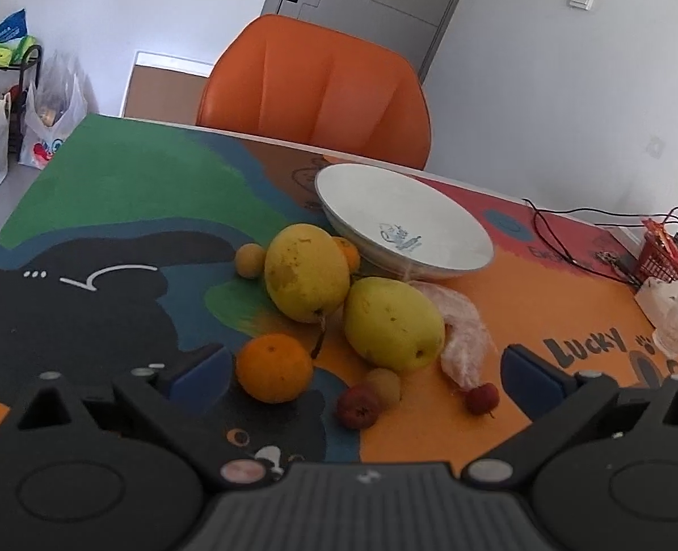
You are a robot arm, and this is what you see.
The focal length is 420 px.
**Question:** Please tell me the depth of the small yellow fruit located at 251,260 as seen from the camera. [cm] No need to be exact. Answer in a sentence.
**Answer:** The distance from the camera to the small yellow fruit located at 251,260 comes out to 32 cm.

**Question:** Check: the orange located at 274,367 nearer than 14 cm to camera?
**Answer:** no

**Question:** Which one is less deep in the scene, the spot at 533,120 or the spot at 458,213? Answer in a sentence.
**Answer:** Checking the spot at 533,120 against the spot at 458,213, the one with less depth is the spot at 458,213.

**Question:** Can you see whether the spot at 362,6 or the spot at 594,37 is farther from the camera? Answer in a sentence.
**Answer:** Of the spot at 362,6 and the spot at 594,37, the camera is farther from the spot at 362,6.

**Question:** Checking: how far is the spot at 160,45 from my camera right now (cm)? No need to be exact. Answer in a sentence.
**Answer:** Along the camera's viewing axis, the spot at 160,45 is 155 cm out.

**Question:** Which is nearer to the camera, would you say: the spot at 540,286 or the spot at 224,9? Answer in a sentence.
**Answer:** Looking at the spot at 540,286 and the spot at 224,9, the camera sits closer to the spot at 540,286.

